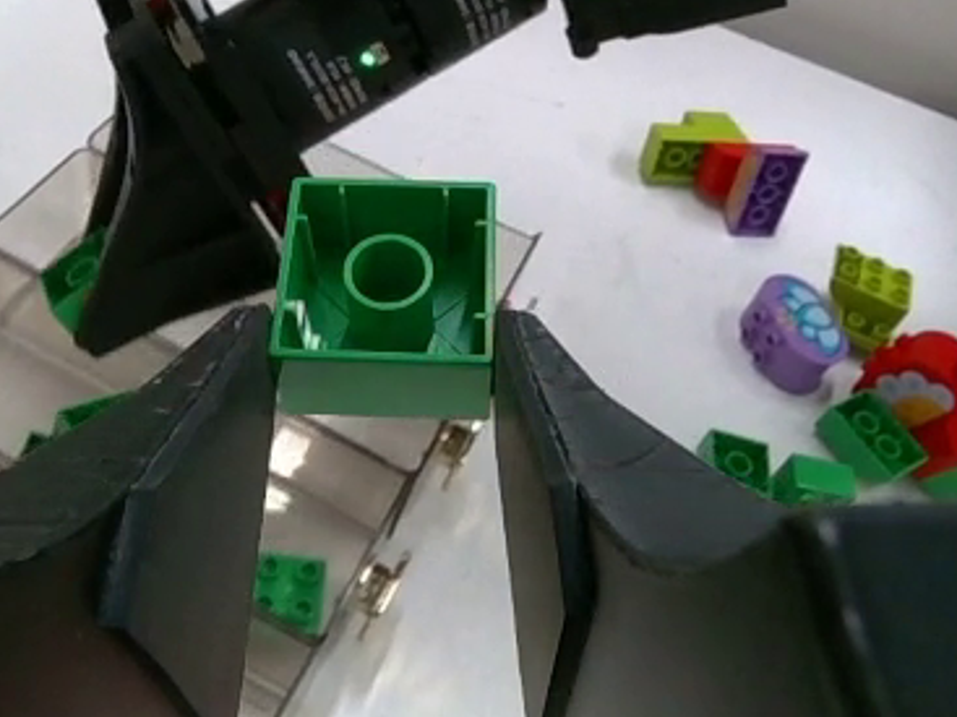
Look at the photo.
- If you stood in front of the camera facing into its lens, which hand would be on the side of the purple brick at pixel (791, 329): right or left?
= left
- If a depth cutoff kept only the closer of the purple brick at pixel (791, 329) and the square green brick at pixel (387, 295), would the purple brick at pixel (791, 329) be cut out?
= yes
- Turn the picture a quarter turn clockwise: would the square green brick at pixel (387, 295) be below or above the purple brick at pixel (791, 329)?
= above
